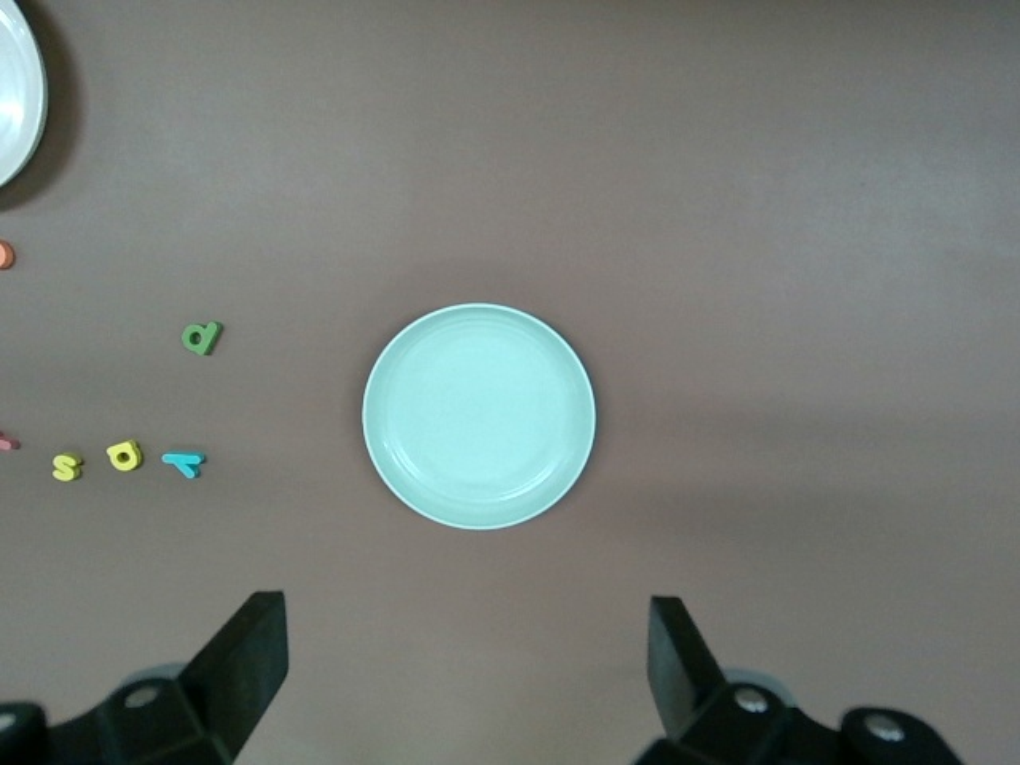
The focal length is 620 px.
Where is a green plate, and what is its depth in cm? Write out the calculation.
Position in the image: (478, 415)
Edge pixels: (362, 416), (596, 416)
Span in pixels = 596 - 362 = 234 px
Real span ≈ 19.9 cm
Depth = focal length × real span / span in pixels = 620 × 19.9 / 234 = 52.7 cm
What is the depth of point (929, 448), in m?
0.552
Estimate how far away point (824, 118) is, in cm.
50.1
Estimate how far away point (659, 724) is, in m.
0.608
